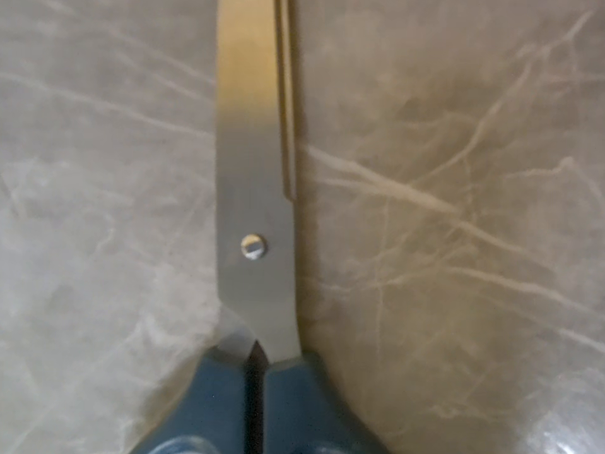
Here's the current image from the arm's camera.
The distance between the camera and the surface at 394,418 comes out to 8 centimeters.
The estimated depth of the surface at 395,262 from the camera is 8 centimeters.
The camera sees the surface at 367,81 at a depth of 8 centimeters.
The distance from the surface at 394,418 to the surface at 395,262 is 3 centimeters.
A string stretched from the surface at 528,146 to the surface at 573,309 would measure 3 centimeters.
